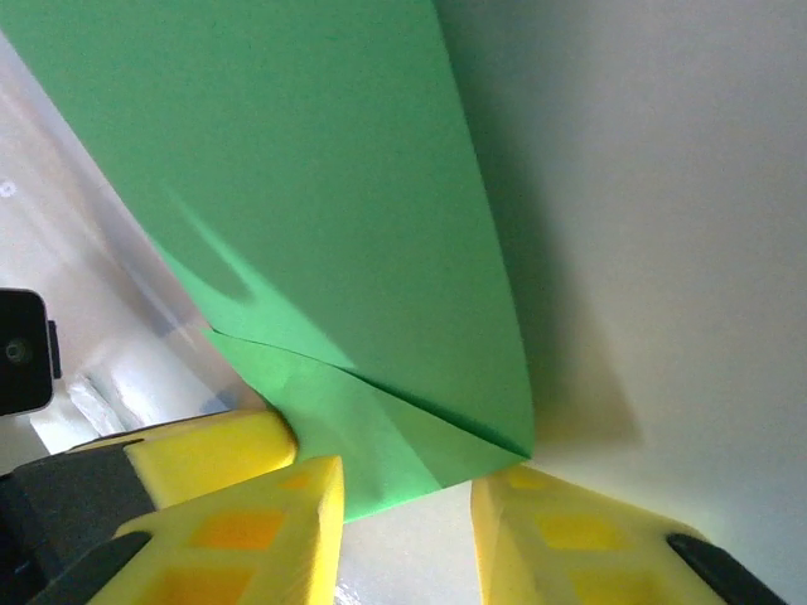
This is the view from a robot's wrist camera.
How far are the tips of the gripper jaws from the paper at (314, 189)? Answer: 6 cm in a straight line.
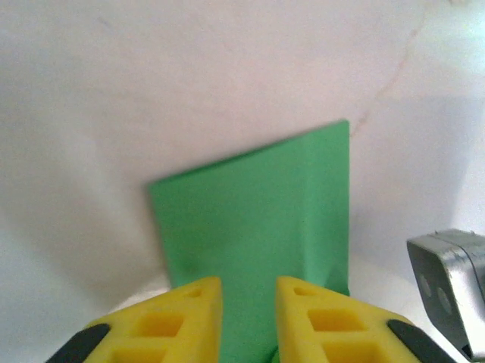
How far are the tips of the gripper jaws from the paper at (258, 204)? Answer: 4 cm in a straight line.
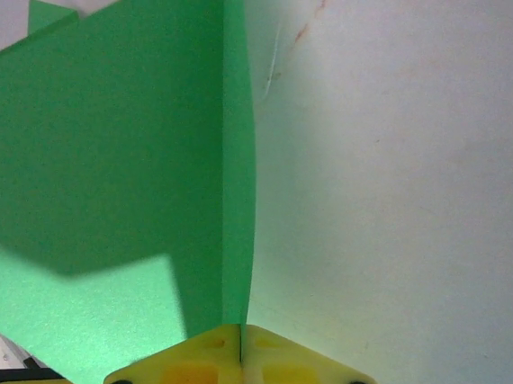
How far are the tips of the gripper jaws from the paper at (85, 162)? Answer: 6 cm in a straight line.
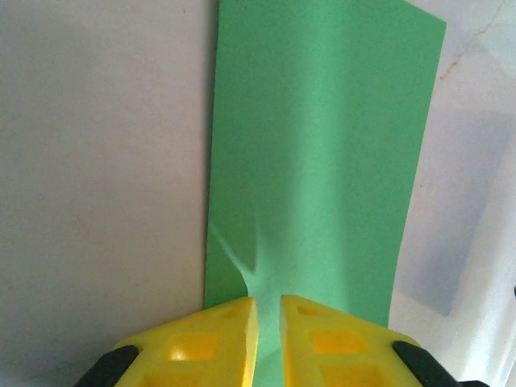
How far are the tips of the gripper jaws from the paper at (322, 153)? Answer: 5 cm in a straight line.
